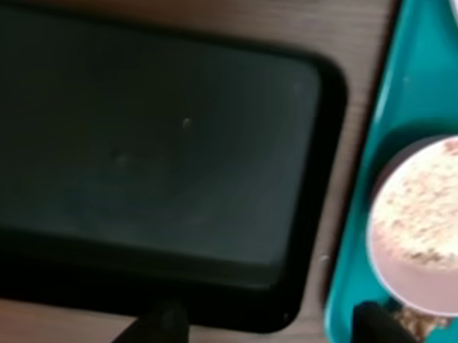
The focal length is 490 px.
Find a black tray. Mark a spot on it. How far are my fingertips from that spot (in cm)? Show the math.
Where the fingertips would meet: at (265, 320), depth ≈ 9.5 cm
Black tray: at (98, 152), depth ≈ 32.0 cm
Forward = object depth - fingertip depth = 32.0 - 9.5 = 22.5 cm
Right of the fingertips ≈ -11.3 cm
Down from the fingertips ≈ -3.1 cm
Distance = sqrt(forward^2 + right^2 + down^2) = sqrt(22.5^2 + (-11.3)^2 + (-3.1)^2) = 25.4 cm
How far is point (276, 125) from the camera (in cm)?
32.0
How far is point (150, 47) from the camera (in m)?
0.303
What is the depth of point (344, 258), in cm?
33.9
